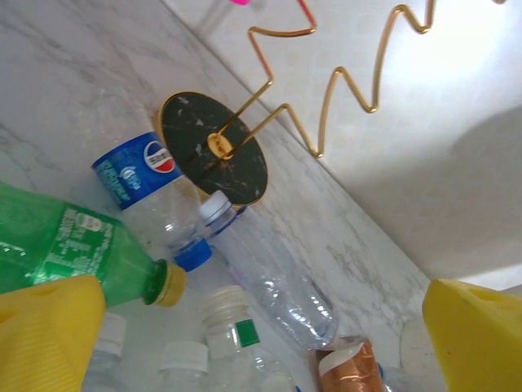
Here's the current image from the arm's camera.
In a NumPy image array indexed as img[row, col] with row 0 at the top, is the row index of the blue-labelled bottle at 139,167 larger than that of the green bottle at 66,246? no
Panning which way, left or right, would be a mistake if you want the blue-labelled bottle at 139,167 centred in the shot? right
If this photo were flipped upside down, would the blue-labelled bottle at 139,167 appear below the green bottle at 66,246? yes
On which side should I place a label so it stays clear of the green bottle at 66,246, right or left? right
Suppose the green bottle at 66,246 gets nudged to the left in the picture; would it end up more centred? no
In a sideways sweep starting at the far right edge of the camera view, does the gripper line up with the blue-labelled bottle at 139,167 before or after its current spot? after
